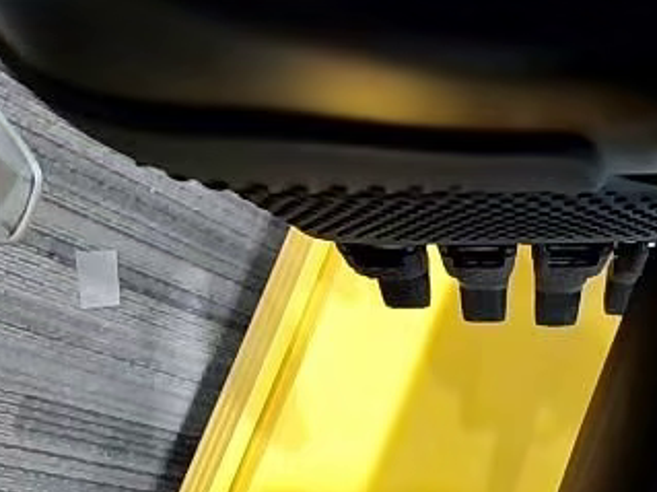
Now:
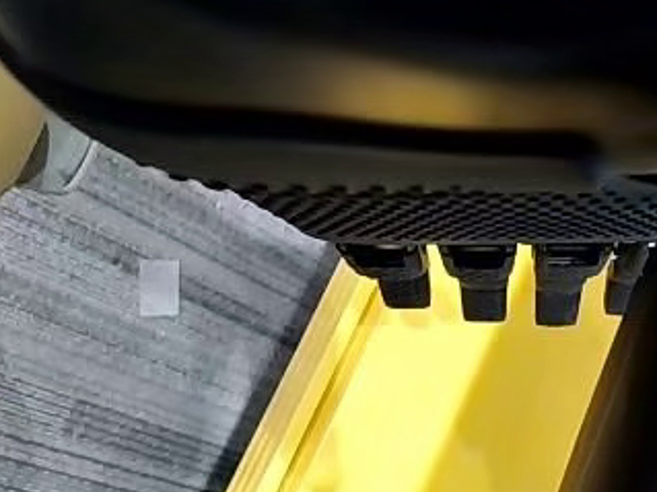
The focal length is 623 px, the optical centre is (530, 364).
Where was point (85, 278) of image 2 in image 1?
[21, 274]
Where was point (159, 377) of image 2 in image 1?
[106, 368]
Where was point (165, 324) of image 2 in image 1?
[108, 314]
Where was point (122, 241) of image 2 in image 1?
[56, 234]
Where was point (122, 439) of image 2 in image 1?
[74, 431]
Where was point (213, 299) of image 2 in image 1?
[154, 286]
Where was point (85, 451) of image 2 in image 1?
[38, 445]
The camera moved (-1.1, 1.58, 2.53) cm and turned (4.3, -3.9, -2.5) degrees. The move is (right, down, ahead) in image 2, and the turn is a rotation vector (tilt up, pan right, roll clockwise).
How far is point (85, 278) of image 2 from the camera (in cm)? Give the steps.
Match in image 1: (21, 274)
Lens distortion: small
With the camera's turn undone = (21, 274) rotated by (-4.3, 3.9, 2.5) degrees = (95, 305)
Disparity in y = 305 - 278 = 27 px
Pixels from centre = 305 - 364 = -59 px
Depth = (focal length * move down - pixels from centre * move ahead) / disparity = (623 * 1.58 - (-59) * 2.53) / 27 = (984.34 - (-149.27)) / 27 = 1133.61 / 27 = 42.0 cm
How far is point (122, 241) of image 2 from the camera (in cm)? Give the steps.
Match in image 1: (56, 234)
Lens distortion: small
With the camera's turn undone = (56, 234) rotated by (-4.3, 3.9, 2.5) degrees = (130, 269)
Disparity in y = 269 - 241 = 28 px
Pixels from centre = 269 - 364 = -95 px
Depth = (focal length * move down - pixels from centre * move ahead) / disparity = (623 * 1.58 - (-95) * 2.53) / 28 = (984.34 - (-240.35)) / 28 = 1224.69 / 28 = 43.7 cm
